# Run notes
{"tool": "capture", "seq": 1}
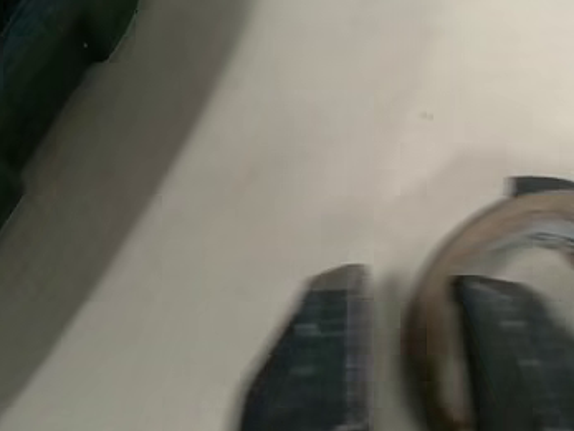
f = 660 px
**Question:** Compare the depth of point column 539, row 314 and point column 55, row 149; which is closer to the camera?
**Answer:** point column 539, row 314

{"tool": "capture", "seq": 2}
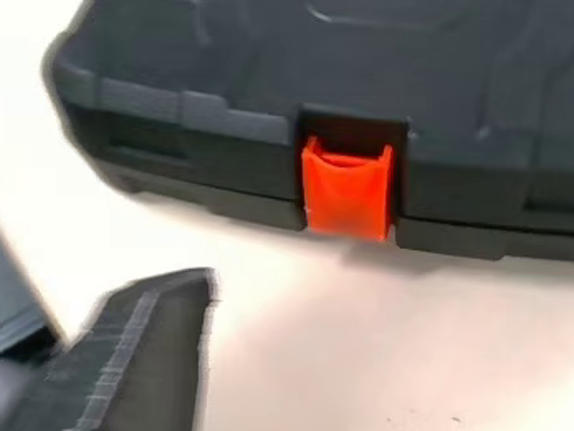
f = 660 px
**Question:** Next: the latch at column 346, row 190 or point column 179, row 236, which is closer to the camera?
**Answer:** The nearer one is the latch at column 346, row 190.

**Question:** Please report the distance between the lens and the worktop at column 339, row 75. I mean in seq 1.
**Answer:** Roughly 13.2 cm from the viewpoint.

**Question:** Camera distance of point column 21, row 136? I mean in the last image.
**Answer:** I'd say 30.2 cm.

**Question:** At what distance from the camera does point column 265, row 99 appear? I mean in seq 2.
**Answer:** Maybe 21.2 cm.

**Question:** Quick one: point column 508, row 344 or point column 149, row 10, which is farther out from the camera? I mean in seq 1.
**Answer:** Farther: point column 149, row 10

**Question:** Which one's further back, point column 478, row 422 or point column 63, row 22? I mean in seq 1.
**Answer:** Looks like point column 63, row 22.

